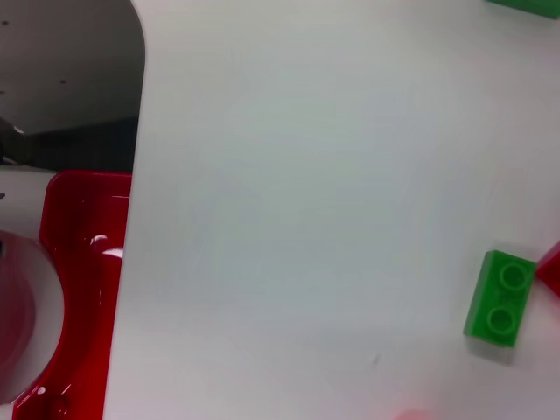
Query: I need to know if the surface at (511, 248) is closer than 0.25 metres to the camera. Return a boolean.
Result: True
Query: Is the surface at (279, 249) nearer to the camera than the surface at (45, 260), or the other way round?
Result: The surface at (279, 249).
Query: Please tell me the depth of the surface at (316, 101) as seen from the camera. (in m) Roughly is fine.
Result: 0.21 metres.
